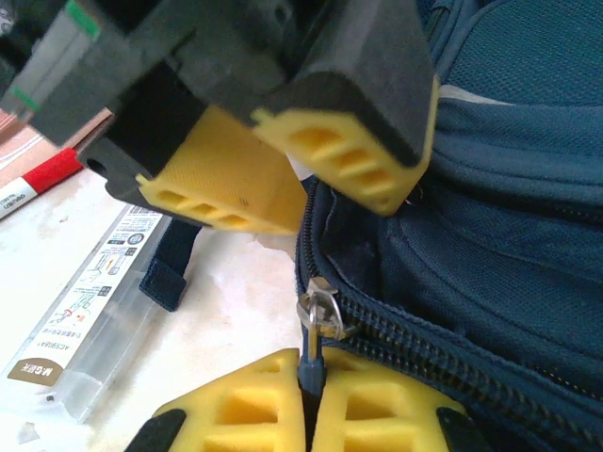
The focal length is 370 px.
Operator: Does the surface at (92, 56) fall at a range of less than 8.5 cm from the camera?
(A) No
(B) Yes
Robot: (B) Yes
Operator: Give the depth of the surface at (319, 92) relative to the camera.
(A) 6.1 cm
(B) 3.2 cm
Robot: (A) 6.1 cm
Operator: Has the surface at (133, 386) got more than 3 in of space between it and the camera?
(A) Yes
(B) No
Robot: (A) Yes
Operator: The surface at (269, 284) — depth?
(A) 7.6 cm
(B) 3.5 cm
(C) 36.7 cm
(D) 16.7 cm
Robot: (D) 16.7 cm
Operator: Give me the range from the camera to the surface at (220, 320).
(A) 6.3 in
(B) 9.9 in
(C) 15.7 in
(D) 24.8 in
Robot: (A) 6.3 in
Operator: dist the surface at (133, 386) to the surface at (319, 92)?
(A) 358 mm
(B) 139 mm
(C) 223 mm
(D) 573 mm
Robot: (B) 139 mm
